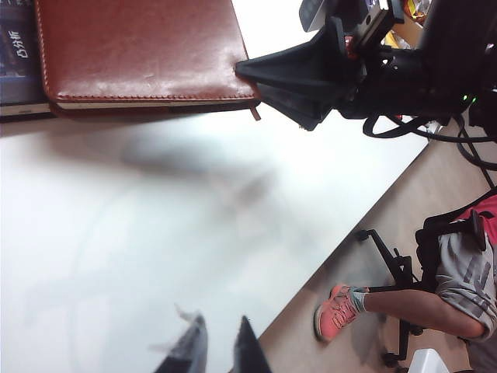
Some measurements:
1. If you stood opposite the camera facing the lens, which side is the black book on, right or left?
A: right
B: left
A
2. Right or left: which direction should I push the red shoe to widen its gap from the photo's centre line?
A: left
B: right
B
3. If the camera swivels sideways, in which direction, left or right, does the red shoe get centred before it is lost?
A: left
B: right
B
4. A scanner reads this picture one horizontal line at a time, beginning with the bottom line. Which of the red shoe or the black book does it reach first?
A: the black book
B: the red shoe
B
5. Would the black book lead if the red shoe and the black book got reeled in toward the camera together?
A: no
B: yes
B
